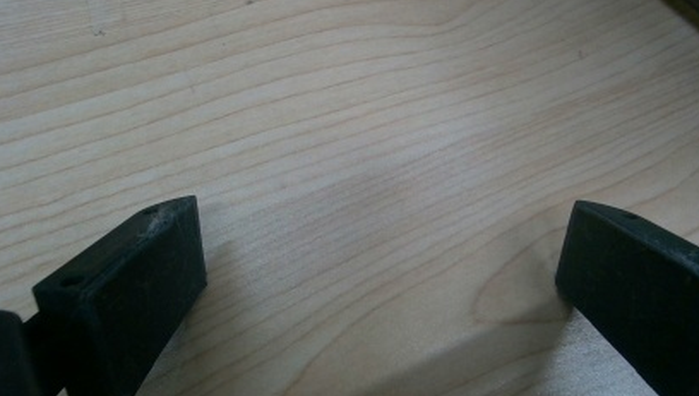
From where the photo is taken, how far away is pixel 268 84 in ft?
0.398

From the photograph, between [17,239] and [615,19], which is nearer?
[17,239]

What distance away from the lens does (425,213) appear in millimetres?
103

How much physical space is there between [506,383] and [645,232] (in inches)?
1.72

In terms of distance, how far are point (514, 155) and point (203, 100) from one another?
9.8 cm

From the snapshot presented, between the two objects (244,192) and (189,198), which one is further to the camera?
(244,192)

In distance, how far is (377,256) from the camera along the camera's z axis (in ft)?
0.319

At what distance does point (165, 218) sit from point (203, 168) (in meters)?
0.039

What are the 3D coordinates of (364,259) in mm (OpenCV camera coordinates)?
(4, 16, 97)

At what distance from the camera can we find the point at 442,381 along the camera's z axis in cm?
8.5

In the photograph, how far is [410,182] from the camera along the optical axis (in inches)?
4.20

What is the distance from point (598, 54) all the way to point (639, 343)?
10.5 centimetres

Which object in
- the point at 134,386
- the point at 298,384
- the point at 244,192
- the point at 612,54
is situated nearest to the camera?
the point at 134,386

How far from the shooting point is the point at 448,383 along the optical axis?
0.277 ft

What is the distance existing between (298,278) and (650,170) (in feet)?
0.350

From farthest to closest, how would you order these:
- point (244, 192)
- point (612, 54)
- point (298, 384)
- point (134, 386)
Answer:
point (612, 54) → point (244, 192) → point (298, 384) → point (134, 386)

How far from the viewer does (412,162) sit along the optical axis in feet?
0.359

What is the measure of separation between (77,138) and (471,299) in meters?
0.123

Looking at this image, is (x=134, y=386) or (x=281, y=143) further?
(x=281, y=143)

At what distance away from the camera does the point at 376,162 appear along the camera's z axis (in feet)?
0.359

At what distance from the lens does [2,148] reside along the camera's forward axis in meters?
0.109

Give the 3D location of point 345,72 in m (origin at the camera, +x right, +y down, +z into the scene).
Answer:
(-0.001, -0.042, 0.124)

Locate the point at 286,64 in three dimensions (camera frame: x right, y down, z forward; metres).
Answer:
(-0.021, -0.045, 0.125)
